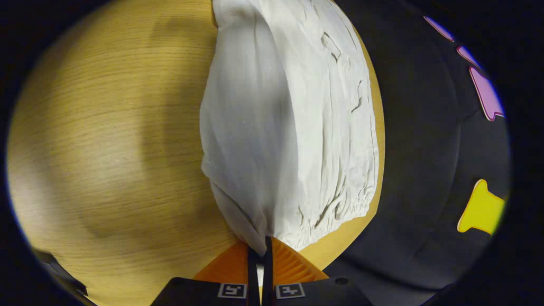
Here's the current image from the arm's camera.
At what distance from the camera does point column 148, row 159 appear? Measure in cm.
7.7 cm
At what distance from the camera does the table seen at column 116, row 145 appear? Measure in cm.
6.3 cm
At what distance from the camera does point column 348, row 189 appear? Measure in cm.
21.6 cm
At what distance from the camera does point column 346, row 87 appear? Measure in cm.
21.5 cm
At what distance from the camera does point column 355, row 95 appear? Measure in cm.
24.0 cm
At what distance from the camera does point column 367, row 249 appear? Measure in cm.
40.8 cm
